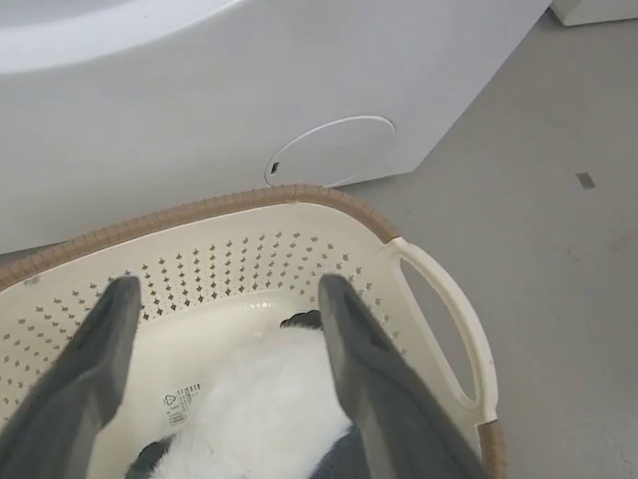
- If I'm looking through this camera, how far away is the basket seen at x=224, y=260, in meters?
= 0.348
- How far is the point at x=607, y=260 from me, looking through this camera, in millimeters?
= 538
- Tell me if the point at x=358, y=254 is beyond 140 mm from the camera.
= Yes.
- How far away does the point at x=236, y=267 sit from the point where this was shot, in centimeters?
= 36.2
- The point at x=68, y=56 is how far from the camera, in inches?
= 8.4
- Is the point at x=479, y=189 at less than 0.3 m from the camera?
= No.
